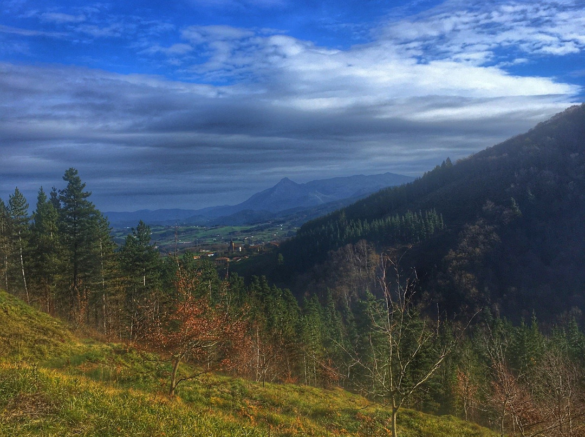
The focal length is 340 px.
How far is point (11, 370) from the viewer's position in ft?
31.7

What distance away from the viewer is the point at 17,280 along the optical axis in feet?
116

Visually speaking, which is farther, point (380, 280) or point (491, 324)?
point (491, 324)

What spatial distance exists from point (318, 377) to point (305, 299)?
677 inches

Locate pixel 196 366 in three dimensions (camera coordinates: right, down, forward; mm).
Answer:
(-6573, 10128, 23500)

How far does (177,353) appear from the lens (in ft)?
42.9

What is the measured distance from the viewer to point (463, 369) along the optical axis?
1705 inches

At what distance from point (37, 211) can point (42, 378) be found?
143 feet

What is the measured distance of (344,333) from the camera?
5906 centimetres

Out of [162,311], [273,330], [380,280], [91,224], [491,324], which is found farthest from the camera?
[491,324]

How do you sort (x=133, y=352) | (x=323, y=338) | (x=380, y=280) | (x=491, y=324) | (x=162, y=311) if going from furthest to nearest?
1. (x=491, y=324)
2. (x=323, y=338)
3. (x=133, y=352)
4. (x=162, y=311)
5. (x=380, y=280)

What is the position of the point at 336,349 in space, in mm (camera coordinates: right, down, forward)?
(6441, 19087, 50156)

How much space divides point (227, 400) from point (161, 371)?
4.24 metres

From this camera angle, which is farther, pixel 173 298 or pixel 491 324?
pixel 491 324

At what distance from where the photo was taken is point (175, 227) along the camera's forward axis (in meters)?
18.6

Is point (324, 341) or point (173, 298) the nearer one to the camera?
point (173, 298)

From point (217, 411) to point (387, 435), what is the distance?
10.3 m

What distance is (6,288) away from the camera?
1342 inches

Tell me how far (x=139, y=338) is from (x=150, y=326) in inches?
62.5

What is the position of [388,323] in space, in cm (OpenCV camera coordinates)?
(301, 329, 1080)

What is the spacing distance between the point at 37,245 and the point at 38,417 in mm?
35525

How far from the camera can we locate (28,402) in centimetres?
819

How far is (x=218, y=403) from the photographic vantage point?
1549cm
